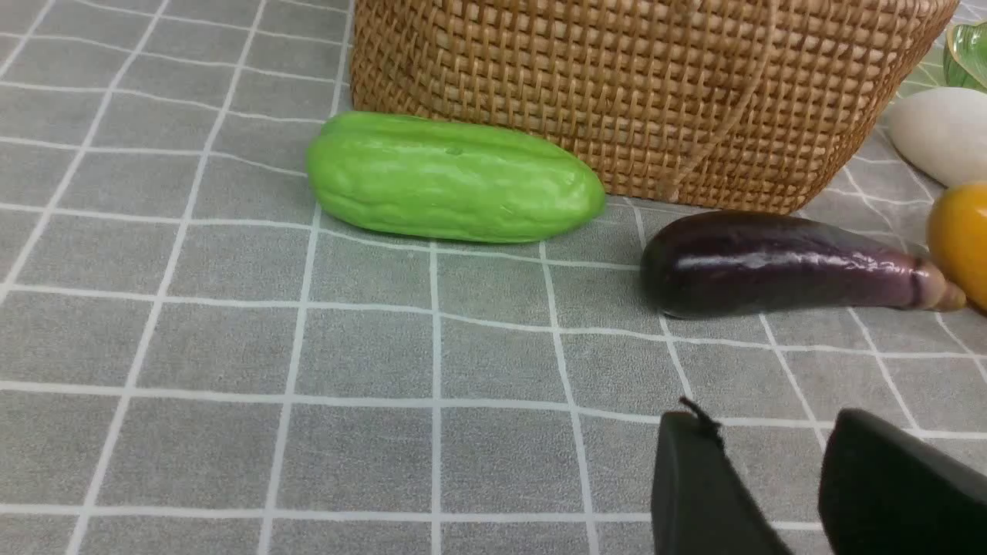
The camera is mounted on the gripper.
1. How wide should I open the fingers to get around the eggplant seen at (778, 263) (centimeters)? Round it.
Something like 4 cm.
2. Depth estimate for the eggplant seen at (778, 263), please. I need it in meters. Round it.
The eggplant seen at (778, 263) sits about 0.28 m away.
